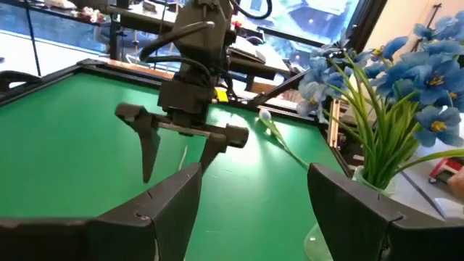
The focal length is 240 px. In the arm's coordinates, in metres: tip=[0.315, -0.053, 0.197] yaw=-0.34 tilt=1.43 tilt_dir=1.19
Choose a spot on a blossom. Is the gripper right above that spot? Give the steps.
Blossom: at (438, 123)
Where the gripper would land: below the image
Offset right in the image ≈ 0.123 m
Offset up in the image ≈ 0.053 m
Image right, in the arm's axes = (cos(yaw), sin(yaw)) = (cos(-0.34), sin(-0.34)) = (0.943, -0.333)
Image up, in the arm's axes = (-sin(yaw), cos(yaw)) = (0.333, 0.943)
Move = offset right × image right + offset up × image up = 0.123 × (0.943, -0.333) + 0.053 × (0.333, 0.943) = (0.134, 0.009) m
Goal = tip + move = (0.315, -0.053) + (0.134, 0.009) = (0.449, -0.044) m
Distance to move = √(0.134² + 0.009²) = 0.134 m
Lined up (within 0.02 m)? 0.134 ≥ 0.02, so no
